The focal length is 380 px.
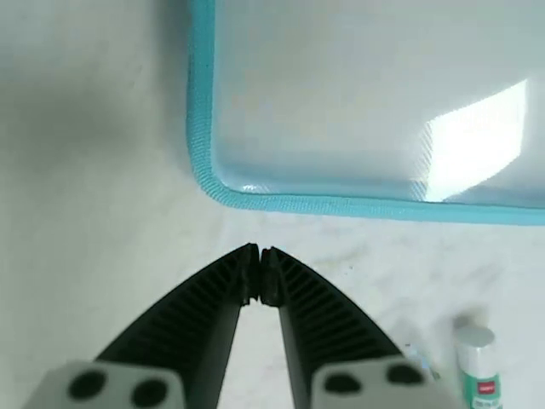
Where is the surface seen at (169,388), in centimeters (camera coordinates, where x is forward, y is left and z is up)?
(7.2, 2.1, -3.4)

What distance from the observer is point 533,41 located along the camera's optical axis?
17.6cm

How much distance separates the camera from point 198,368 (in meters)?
0.08

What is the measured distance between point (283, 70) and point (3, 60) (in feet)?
0.40

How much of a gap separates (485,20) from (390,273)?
0.420 feet

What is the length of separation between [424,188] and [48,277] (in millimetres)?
193

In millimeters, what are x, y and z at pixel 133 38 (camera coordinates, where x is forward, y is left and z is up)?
(165, 63, 71)

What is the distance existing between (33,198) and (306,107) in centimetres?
13.5

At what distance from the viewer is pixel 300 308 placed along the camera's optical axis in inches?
4.02

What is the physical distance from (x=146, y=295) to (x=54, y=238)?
0.170 feet

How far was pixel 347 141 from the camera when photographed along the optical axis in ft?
0.60

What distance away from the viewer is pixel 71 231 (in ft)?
0.61

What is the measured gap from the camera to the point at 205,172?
0.17 metres

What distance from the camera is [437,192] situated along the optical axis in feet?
0.63

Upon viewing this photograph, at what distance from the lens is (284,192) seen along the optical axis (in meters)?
0.19

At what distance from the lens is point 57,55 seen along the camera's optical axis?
0.540 feet

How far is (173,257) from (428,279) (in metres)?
0.14

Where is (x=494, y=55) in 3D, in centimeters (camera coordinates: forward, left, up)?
(17.7, -9.8, 6.8)
